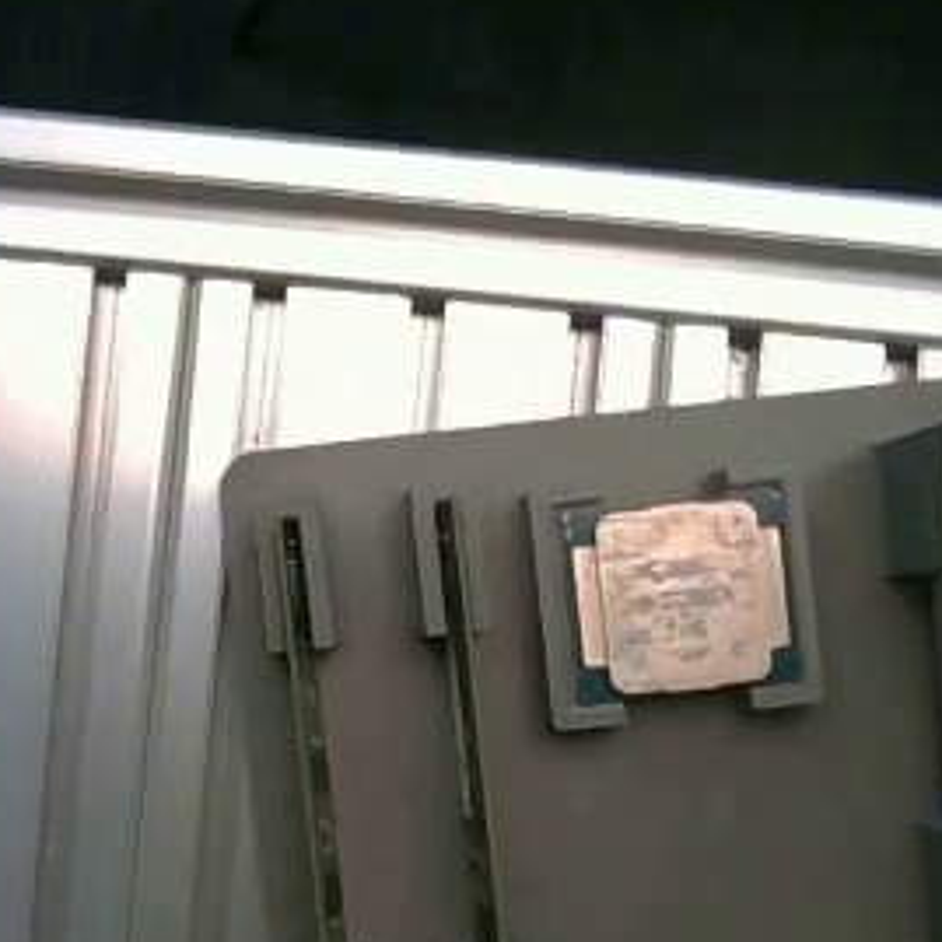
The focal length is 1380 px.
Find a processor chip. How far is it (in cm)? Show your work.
Position in the image: (698, 569)
Edge pixels: (686, 506), (700, 688)
Span in the image = sqrt((700 - 686)**2 + (688 - 506)**2) = 183 px
Real span ~ 4.3 cm
Depth = focal length * real span / span in the image = 1380 * 4.3 / 183 = 32.4 cm
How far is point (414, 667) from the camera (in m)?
0.34
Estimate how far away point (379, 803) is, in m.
0.34
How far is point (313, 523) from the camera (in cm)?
31.5
